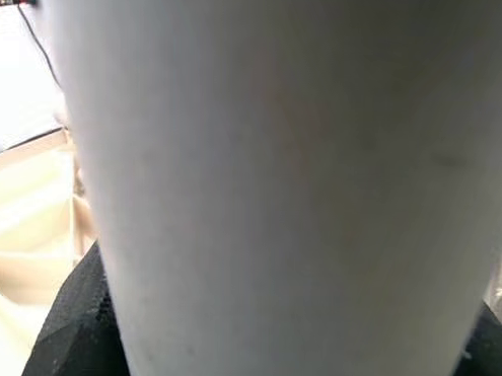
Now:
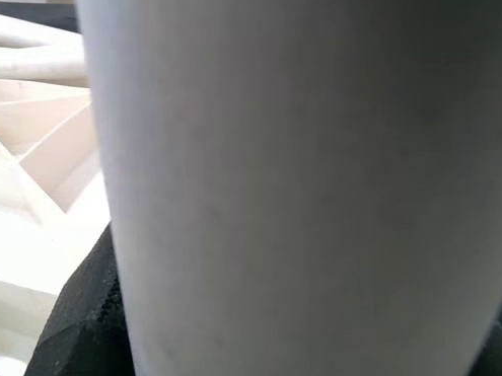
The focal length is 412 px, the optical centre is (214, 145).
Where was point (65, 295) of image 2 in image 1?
on the gripper
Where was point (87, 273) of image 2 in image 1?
on the gripper
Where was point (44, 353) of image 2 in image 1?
on the gripper
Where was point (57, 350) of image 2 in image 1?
on the gripper
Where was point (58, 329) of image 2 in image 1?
on the gripper
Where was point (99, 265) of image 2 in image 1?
on the gripper
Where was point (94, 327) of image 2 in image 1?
on the gripper
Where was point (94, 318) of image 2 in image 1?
on the gripper
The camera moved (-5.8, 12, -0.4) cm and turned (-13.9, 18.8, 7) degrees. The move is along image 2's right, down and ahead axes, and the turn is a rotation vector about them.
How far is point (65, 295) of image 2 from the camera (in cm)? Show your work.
Same point in image 1: it moves with the camera, so can't triangulate
Depth ≈ 6.6 cm
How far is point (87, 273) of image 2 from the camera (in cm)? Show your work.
Same point in image 1: it moves with the camera, so can't triangulate
Depth ≈ 6.8 cm
